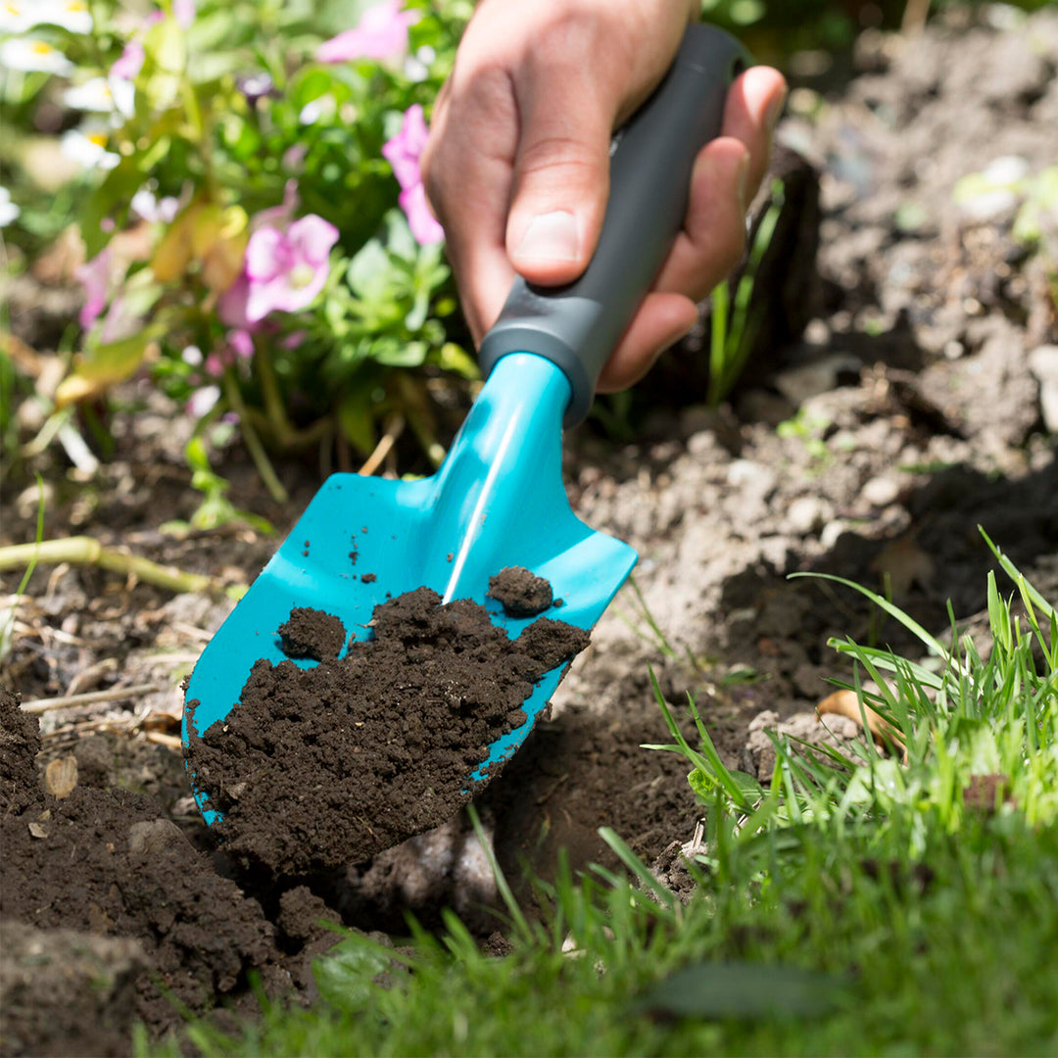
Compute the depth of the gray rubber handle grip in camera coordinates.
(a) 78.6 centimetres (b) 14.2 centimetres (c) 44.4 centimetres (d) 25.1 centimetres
(c) 44.4 centimetres
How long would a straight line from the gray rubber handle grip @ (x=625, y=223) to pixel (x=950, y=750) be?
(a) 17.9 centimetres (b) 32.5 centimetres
(a) 17.9 centimetres
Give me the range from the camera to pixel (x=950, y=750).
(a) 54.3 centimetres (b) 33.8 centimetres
(b) 33.8 centimetres
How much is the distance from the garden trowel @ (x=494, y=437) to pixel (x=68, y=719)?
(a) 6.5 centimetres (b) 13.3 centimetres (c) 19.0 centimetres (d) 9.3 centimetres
(b) 13.3 centimetres
